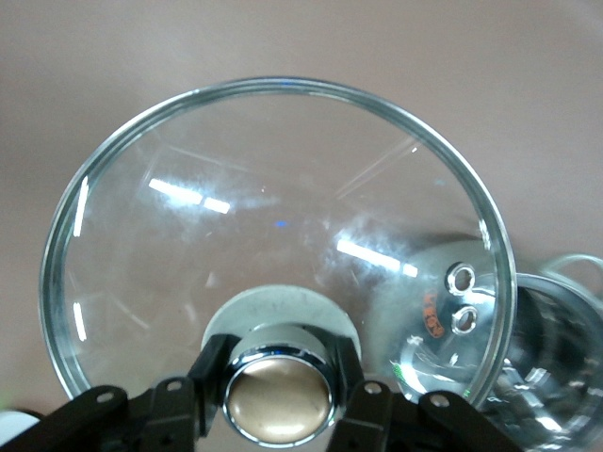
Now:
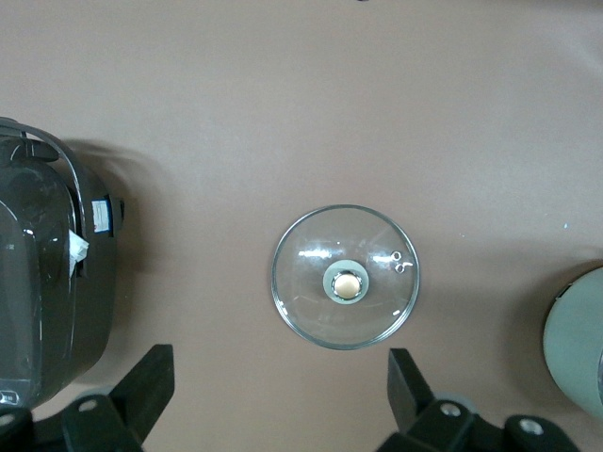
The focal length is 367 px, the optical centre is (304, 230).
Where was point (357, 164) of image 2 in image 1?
[206, 34]
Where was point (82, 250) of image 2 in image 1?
out of view
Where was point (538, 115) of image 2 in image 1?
[450, 24]
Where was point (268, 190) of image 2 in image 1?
[93, 42]
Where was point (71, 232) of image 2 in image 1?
out of view
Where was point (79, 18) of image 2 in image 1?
out of view
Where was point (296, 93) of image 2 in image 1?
out of view
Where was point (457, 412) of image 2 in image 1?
on the gripper
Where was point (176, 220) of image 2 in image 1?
out of view
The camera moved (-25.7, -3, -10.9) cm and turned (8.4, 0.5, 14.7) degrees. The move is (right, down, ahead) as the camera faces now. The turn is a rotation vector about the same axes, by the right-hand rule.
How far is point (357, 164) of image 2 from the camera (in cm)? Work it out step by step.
In image 1: (206, 34)
Lens distortion: small
Without the rotation = (206, 34) rotated by (-8.4, -0.5, -14.7) degrees = (171, 127)
Disparity in x = 171 − 357 = -186 px
Pixels from centre = 171 − 304 = -133 px
Depth = (focal length × move right − pixels from centre × move ahead) / disparity = (367 × (-25.7) − (-133) × (-10.9)) / (-186) = (-9431.9 − 1449.7) / (-186) = -10881.6 / (-186) = 58.5 cm
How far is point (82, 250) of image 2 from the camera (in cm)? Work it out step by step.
In image 1: out of view, so can't triangulate
Depth ≈ 47.1 cm
